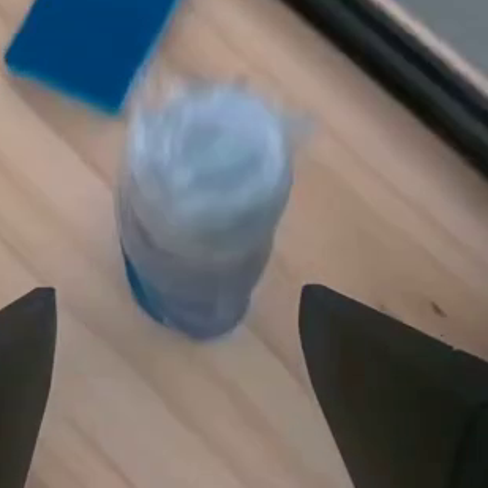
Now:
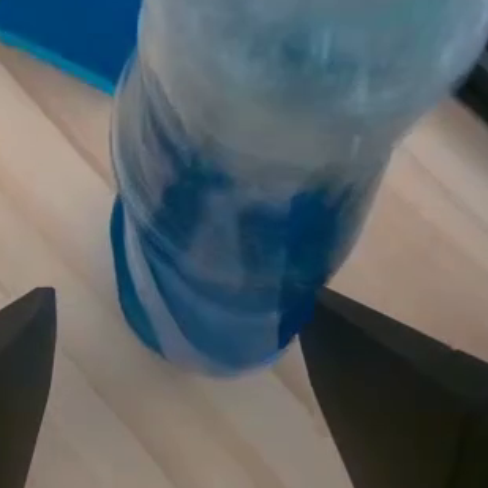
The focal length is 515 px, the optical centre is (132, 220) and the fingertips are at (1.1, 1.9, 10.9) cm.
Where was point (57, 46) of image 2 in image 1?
[67, 83]
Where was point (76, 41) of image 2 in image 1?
[80, 77]
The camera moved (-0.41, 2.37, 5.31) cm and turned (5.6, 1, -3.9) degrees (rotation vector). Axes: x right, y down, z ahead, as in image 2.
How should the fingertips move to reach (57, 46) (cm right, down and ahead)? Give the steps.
Match in image 1: (67, 83)
Lens distortion: small
Without the rotation = (67, 83) rotated by (-5.6, -1, 3.9) degrees = (67, 131)
Parallax in y = 131 − 46 = 85 px
Pixels from centre = 131 − 220 = -89 px
Depth = (focal length × move down − pixels from centre × move ahead) / parallax = (515 × 2.37 − (-89) × 5.31) / 85 = (1220.55 − (-472.59)) / 85 = 1693.14 / 85 = 19.9 cm
Right of the camera = (x − centre x) × depth / focal length = (57 − 132) × 19.9 / 515 = -2.9 cm
Down from the camera = (y − centre y) × depth / focal length = (46 − 220) × 19.9 / 515 = -6.7 cm
Offset = (right, down, depth) − fingertips = (-2.9, -6.7, 19.9) − (1.1, 1.9, 10.9) = (-4.0, -8.6, 9.0) cm
Would the fingertips close on that exact spot? no
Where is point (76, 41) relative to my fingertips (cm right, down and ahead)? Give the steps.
Match in image 1: (80, 77)
Lens distortion: small
Without the rotation = (80, 77) rotated by (-5.6, -1, 3.9) degrees = (80, 126)
Parallax in y = 126 − 41 = 85 px
Pixels from centre = 126 − 220 = -94 px
Depth = (focal length × move down − pixels from centre × move ahead) / parallax = (515 × 2.37 − (-94) × 5.31) / 85 = (1220.55 − (-499.14)) / 85 = 1719.69 / 85 = 20.2 cm
Right of the camera = (x − centre x) × depth / focal length = (76 − 132) × 20.2 / 515 = -2.2 cm
Down from the camera = (y − centre y) × depth / focal length = (41 − 220) × 20.2 / 515 = -7.0 cm
Offset = (right, down, depth) − fingertips = (-2.2, -7.0, 20.2) − (1.1, 1.9, 10.9) = (-3.3, -8.9, 9.3) cm
Would the fingertips close on that exact spot? no
